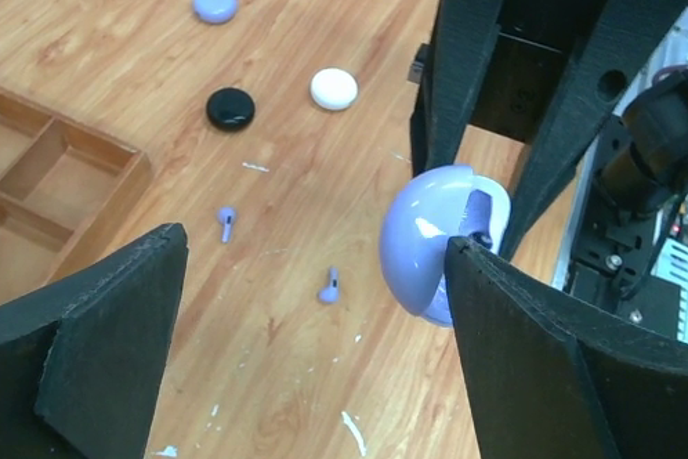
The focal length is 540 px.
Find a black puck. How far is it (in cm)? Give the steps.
Location: (230, 105)
Endpoints: (206, 109), (254, 109)
Size in the image = 254 - 206 = 48 px
Physical size ≈ 4.7 cm
Distance from the camera = focal length · physical size / size in the image = 540 · 4.7 / 48 = 52.9 cm
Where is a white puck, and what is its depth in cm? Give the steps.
Location: (335, 86)
Endpoints: (311, 89), (357, 89)
Size in the image = 357 - 311 = 46 px
Physical size ≈ 4.8 cm
Distance from the camera = focal length · physical size / size in the image = 540 · 4.8 / 46 = 56.3 cm
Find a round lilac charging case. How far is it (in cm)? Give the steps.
Location: (448, 202)
Endpoints: (399, 301), (476, 176)
Size in the image = √((476 - 399)² + (301 - 176)²) = 147 px
Physical size ≈ 4.5 cm
Distance from the camera = focal length · physical size / size in the image = 540 · 4.5 / 147 = 16.5 cm
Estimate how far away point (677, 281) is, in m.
0.51
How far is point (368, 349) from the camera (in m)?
0.44
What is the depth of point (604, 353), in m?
0.07
